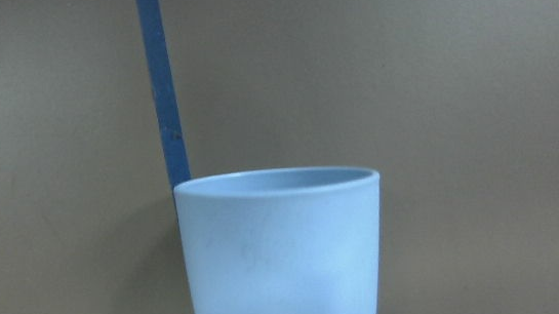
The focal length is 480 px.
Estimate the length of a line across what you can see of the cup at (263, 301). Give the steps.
True size: about 6.6 cm
Endpoints: (193, 301), (375, 301)
Size in the image = 375 - 193 = 182 px
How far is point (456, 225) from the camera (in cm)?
23.4
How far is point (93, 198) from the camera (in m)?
0.210
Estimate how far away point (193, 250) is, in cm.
16.8
